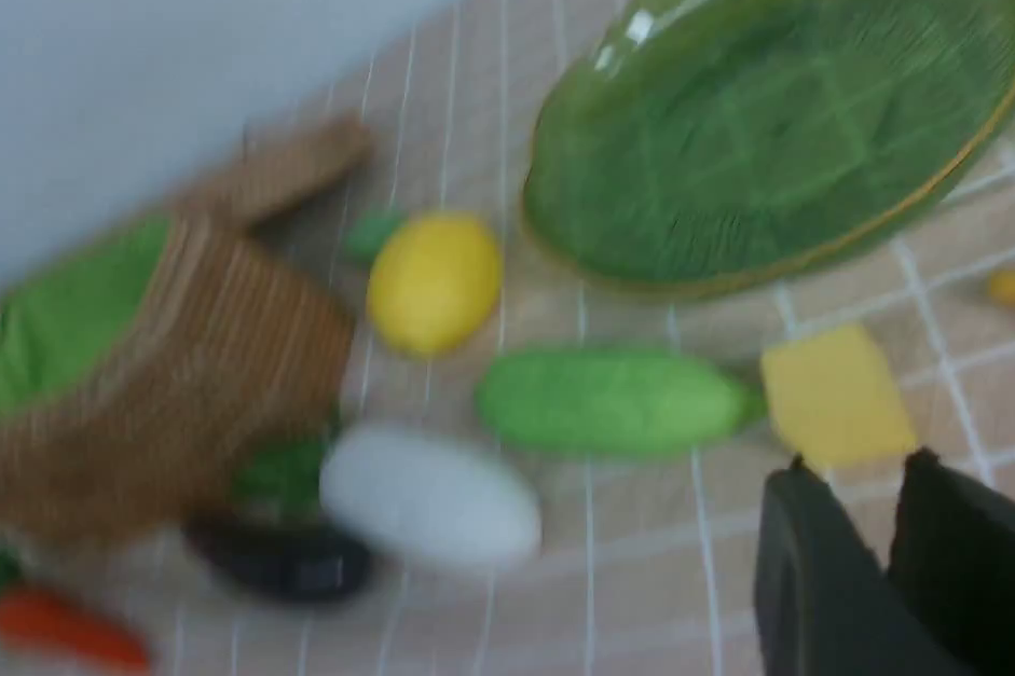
depth from camera for the yellow cube at <833, 396>
(in millimeters) No need to be exact. Digits only. 334
How wide does the hand have to open to take the yellow cube at <833, 396>, in millimeters? No need to be exact. Digits only. 43
